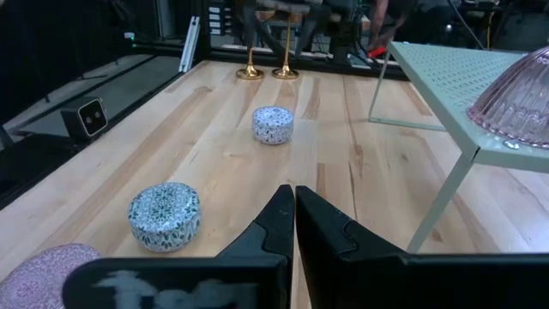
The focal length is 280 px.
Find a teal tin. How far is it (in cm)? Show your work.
Pixel: (165, 215)
Endpoints: (128, 217), (201, 217)
Size in pixels = 201 - 128 = 73 px
Physical size ≈ 6.0 cm
Distance = focal length · physical size / size in pixels = 280 · 6.0 / 73 = 23.0 cm
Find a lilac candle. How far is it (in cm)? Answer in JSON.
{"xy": [39, 270], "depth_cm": 18.8}
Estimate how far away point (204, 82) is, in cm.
59.9
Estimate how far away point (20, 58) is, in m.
1.947
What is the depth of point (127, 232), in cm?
26.7
